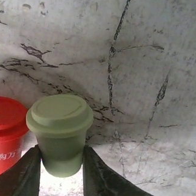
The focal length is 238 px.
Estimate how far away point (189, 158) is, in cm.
15.0
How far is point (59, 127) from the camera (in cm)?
11.8
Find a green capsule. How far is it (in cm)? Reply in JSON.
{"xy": [59, 126], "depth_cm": 11.8}
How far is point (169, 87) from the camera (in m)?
0.13
